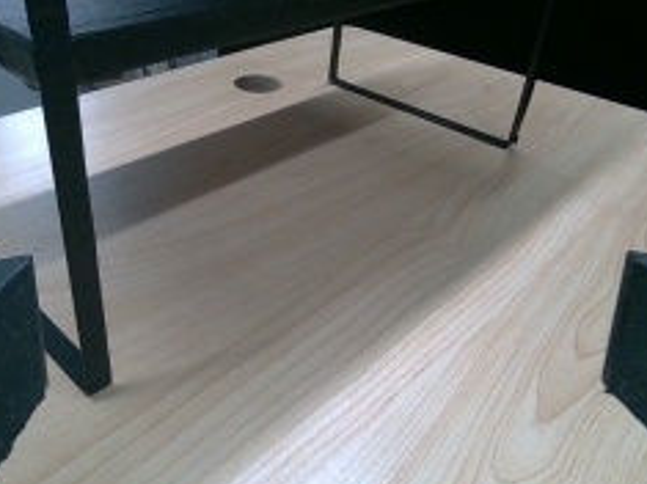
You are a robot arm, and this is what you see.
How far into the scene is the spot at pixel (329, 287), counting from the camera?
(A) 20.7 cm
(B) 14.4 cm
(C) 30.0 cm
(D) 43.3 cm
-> D
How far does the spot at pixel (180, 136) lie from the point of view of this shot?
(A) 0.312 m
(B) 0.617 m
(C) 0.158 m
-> B
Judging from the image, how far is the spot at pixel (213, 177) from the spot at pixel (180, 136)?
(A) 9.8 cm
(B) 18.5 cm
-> A
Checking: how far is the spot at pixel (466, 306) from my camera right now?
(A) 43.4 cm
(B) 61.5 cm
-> A
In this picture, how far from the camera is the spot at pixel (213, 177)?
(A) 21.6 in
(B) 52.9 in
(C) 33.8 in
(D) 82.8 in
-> A
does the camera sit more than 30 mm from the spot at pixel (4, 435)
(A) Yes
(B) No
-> A
